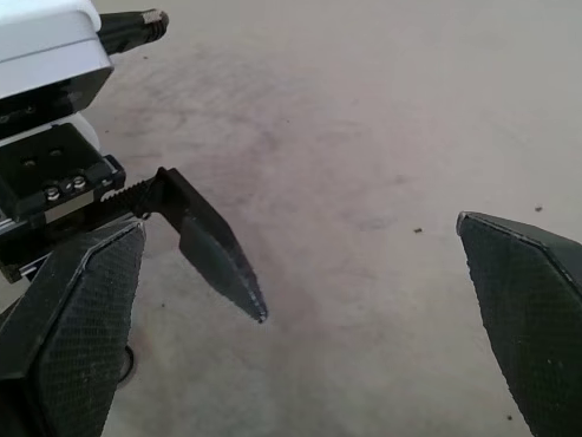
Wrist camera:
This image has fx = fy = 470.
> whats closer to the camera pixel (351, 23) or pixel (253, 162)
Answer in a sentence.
Between pixel (351, 23) and pixel (253, 162), the one that comes first in depth is pixel (253, 162).
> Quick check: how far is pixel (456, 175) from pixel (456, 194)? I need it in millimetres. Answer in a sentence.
Going straight from pixel (456, 175) to pixel (456, 194) covers 17 mm.
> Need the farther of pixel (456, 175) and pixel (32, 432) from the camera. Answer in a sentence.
Checking pixel (456, 175) against pixel (32, 432), the farther from the camera turns out to be pixel (456, 175).
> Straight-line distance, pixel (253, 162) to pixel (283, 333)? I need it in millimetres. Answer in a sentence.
The real-world distance between pixel (253, 162) and pixel (283, 333) is approximately 118 mm.
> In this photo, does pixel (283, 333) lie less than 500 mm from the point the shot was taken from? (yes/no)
Yes.
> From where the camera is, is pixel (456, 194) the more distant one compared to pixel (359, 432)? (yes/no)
Yes.
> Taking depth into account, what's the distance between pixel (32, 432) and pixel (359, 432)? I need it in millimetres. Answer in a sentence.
A string stretched from pixel (32, 432) to pixel (359, 432) would measure 147 mm.
